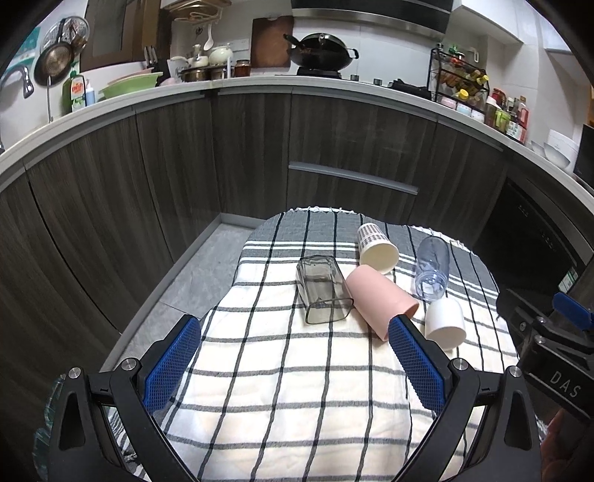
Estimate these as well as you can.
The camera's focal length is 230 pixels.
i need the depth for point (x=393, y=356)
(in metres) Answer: 0.282m
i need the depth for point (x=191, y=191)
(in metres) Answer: 0.930m
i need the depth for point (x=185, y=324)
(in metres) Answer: 0.092m
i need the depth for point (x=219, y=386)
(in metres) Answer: 0.239m
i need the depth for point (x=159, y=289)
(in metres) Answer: 0.846m
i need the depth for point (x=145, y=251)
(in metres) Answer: 0.725m
